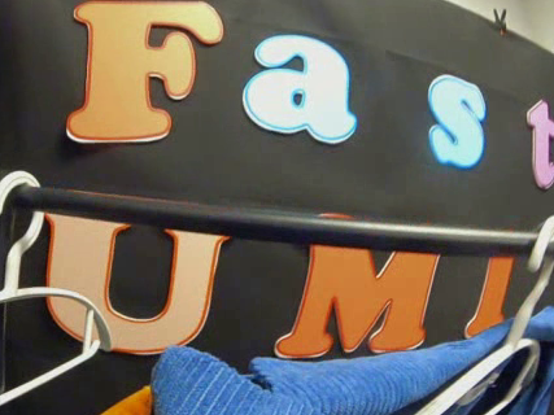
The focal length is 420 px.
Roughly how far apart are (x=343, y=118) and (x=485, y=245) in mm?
637

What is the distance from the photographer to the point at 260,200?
2.431 feet

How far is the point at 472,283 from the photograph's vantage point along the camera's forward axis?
94.3 centimetres

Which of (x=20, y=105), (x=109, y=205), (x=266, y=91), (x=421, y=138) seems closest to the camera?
(x=109, y=205)

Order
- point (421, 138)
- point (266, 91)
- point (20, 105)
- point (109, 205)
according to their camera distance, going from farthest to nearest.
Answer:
point (421, 138) → point (266, 91) → point (20, 105) → point (109, 205)

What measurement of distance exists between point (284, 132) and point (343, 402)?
2.235 feet

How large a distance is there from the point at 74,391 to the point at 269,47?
0.86 meters

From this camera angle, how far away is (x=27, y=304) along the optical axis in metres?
0.63

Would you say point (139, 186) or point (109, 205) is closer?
point (109, 205)

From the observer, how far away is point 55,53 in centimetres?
62.1

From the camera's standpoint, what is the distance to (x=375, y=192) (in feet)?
2.72

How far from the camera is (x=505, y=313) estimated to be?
100.1cm

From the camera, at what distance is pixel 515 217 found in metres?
1.00

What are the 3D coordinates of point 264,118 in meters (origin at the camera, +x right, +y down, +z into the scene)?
(-0.020, -0.186, 0.756)

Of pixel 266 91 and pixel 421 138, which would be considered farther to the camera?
pixel 421 138

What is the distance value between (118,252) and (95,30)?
470 mm

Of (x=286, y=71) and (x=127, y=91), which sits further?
(x=286, y=71)

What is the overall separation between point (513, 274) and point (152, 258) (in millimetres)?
943

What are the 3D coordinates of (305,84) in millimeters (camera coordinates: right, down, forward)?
(65, -272, 792)

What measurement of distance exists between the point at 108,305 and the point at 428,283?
0.67m

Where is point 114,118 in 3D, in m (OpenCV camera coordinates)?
(-0.275, -0.176, 0.660)

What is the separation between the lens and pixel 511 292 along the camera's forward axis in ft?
3.31

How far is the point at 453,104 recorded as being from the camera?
0.92 meters
